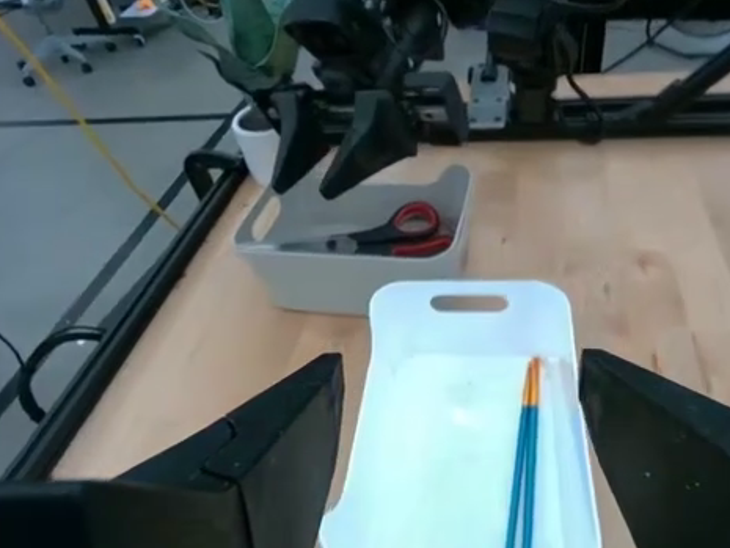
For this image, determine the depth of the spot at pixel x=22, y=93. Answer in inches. ~142.4 in
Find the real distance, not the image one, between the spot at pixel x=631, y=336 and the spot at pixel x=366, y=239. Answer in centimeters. ~24.6 cm
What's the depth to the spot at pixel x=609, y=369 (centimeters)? ~8.9 cm
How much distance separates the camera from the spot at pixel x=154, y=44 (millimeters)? ~3896 mm
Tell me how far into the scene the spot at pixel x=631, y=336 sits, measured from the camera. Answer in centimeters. ~39.5 cm
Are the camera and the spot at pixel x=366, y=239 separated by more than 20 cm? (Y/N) Y
